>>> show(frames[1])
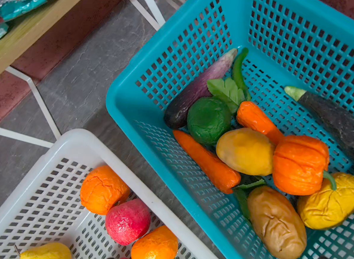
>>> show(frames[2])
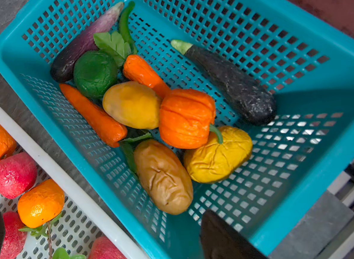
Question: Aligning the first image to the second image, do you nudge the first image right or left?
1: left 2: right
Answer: 1

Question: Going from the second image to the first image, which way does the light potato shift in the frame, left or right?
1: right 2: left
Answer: 1

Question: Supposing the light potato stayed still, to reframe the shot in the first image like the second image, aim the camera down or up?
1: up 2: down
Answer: 2

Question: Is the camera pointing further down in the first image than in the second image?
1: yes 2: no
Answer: 2

